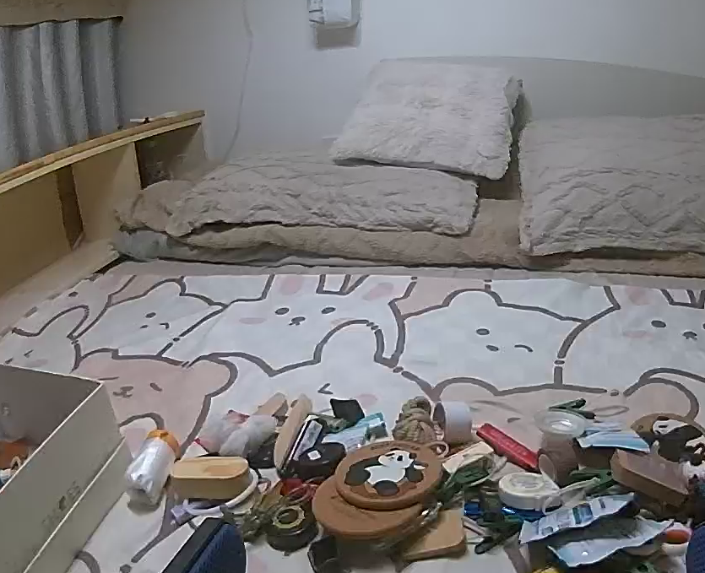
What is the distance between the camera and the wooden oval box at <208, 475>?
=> Depth: 18.3 in.
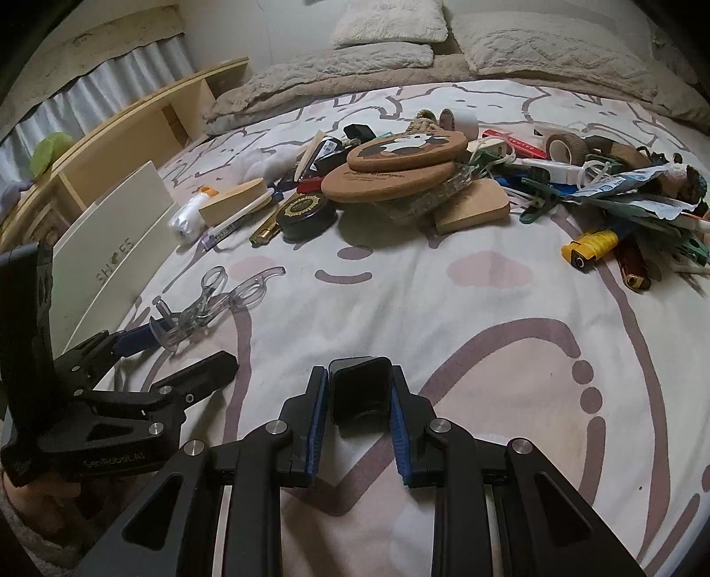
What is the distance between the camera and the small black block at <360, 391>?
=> Depth: 4.1 in.
